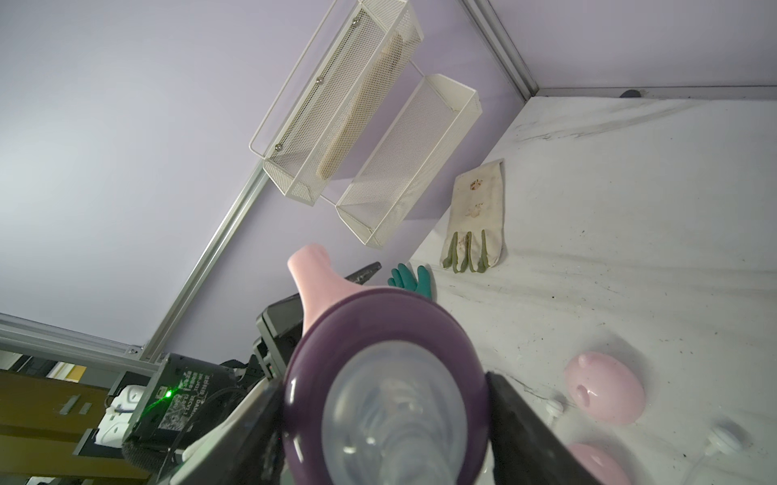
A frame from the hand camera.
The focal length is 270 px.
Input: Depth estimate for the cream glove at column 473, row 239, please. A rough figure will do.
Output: About 22 inches
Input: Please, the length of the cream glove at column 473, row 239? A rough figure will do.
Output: About 9 inches
